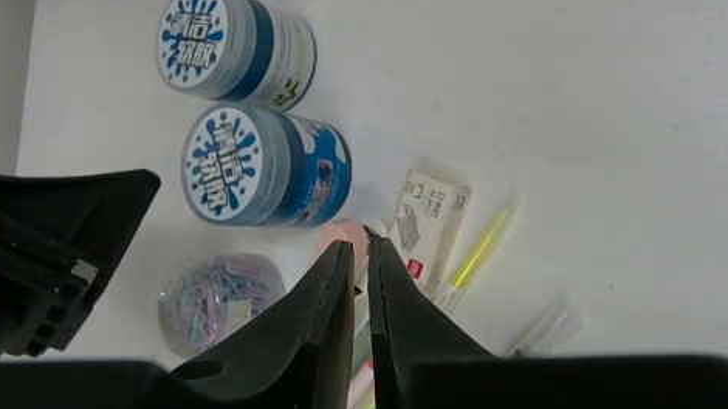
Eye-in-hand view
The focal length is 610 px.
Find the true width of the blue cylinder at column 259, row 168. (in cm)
6

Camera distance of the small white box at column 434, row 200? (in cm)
31

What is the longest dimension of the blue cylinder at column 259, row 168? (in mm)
92

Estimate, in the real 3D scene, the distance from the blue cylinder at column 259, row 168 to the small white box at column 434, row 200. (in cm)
9

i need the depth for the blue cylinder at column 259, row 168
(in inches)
12

